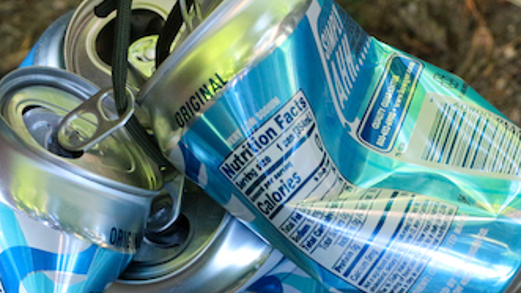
Does the can top rim @ [57, 106] sit beyond the 20 cm mark from the camera? Write 1 for yes and 0 for no. Answer: 1
Does the can lid @ [52, 169] sit beyond the 20 cm mark from the camera? Write 1 for yes and 0 for no. Answer: 1
Does the nutrition facts label @ [336, 207] sit beyond the 50 cm mark from the camera? Write 1 for yes and 0 for no. Answer: 0
Does the aluminum can @ [353, 155] sit beyond the 88 cm mark from the camera? Write 1 for yes and 0 for no. Answer: 0
Does the spot at pixel [27, 290] sit beyond the 70 cm mark from the camera? Write 1 for yes and 0 for no. Answer: 0
Does the spot at pixel [348, 175] sit beyond the 20 cm mark from the camera? Write 1 for yes and 0 for no. Answer: 1
Less than 20 cm from the camera: is that where the spot at pixel [421, 207] is? Write 1 for yes and 0 for no. Answer: 0
